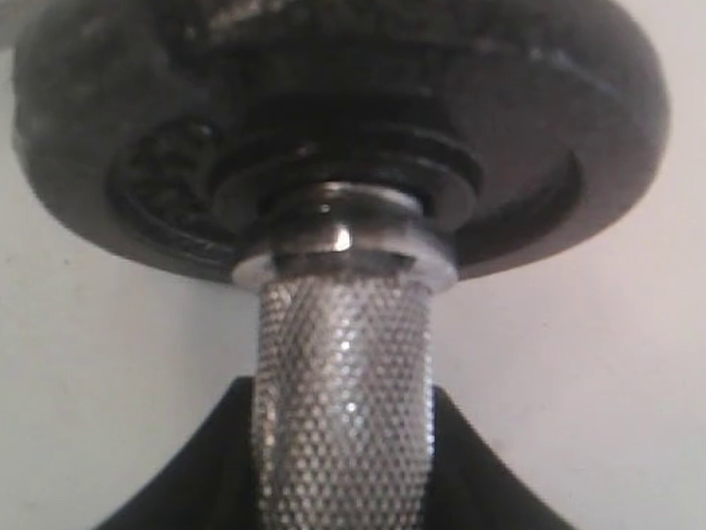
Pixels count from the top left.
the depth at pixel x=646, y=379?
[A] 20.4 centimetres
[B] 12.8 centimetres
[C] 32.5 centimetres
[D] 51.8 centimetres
[A] 20.4 centimetres
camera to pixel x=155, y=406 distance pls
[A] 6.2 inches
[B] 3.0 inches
[A] 6.2 inches
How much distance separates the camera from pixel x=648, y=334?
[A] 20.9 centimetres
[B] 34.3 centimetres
[A] 20.9 centimetres
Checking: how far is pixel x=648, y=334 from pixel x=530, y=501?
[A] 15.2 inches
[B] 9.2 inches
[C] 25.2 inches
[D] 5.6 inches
[D] 5.6 inches
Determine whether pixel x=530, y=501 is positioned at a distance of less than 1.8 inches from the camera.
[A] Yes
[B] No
[B] No
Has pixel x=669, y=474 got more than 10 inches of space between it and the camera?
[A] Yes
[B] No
[B] No
